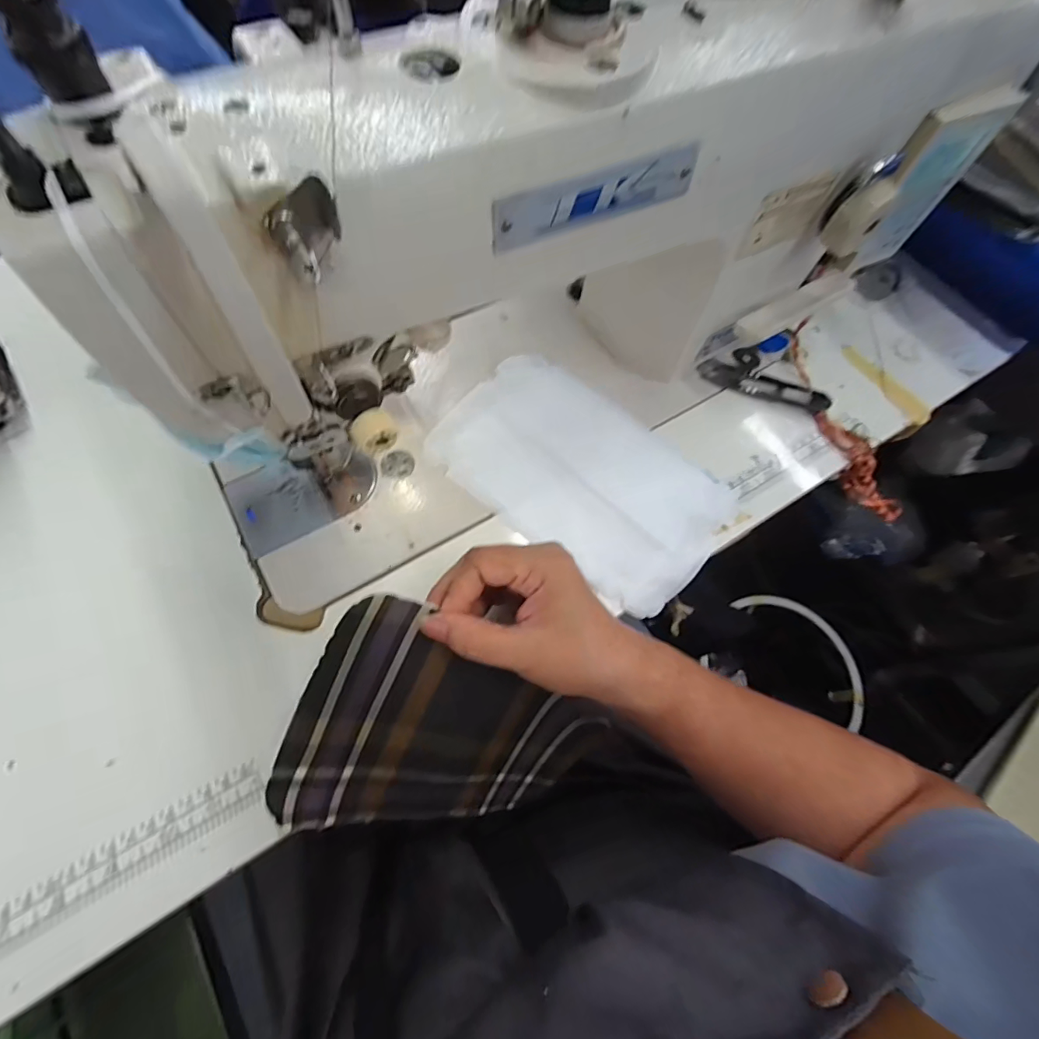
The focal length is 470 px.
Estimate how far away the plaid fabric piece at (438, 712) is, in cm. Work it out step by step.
Edge pixels: (290, 723), (609, 723)
True span ~ 19.8 cm
Span in pixels = 609 - 290 = 319 px
Distance = focal length * true span / span in pixels = 470 * 19.8 / 319 = 29.2 cm
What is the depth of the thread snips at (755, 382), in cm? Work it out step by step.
Edge pixels: (699, 364), (831, 403)
True span ~ 11.8 cm
Span in pixels = sqrt((831 - 699)**2 + (403 - 364)**2) = 138 px
Distance = focal length * true span / span in pixels = 470 * 11.8 / 138 = 40.2 cm
